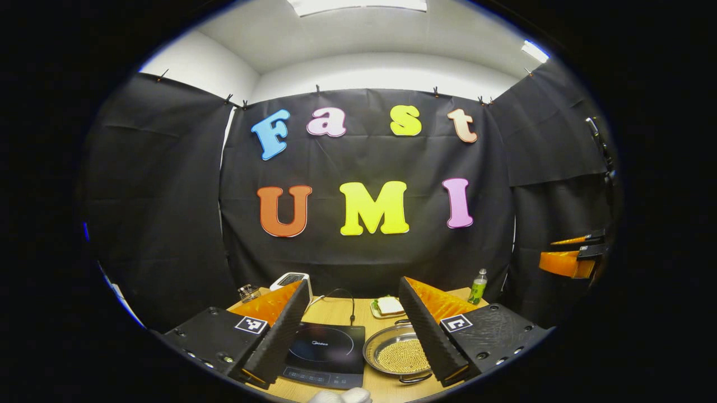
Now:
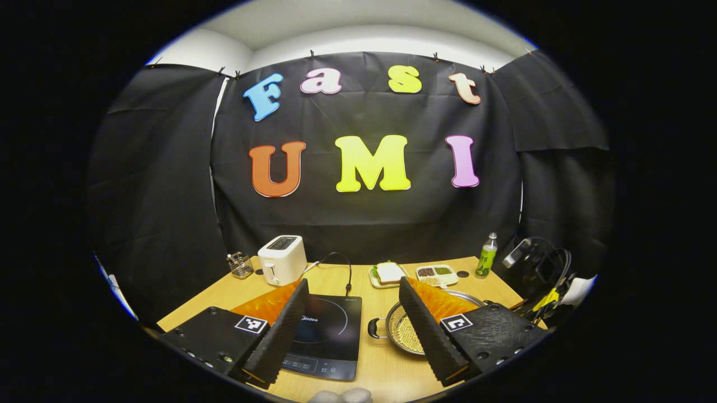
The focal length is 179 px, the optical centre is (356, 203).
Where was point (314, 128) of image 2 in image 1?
[320, 172]
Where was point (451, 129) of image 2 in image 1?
[448, 171]
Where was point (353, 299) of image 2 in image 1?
[357, 327]
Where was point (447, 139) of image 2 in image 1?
[444, 182]
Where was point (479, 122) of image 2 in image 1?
[475, 161]
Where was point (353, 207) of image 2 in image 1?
[356, 248]
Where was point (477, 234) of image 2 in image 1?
[472, 268]
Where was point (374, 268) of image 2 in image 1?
[375, 301]
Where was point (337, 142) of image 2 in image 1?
[341, 188]
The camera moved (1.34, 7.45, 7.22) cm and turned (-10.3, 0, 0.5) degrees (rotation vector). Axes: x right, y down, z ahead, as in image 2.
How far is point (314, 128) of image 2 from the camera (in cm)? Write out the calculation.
Same point in image 1: (320, 172)
Lens distortion: too large to triangulate
Depth by eye: about 76.2 cm
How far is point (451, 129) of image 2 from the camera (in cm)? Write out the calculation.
Same point in image 1: (448, 171)
Lens distortion: too large to triangulate
Depth by eye: about 73.9 cm
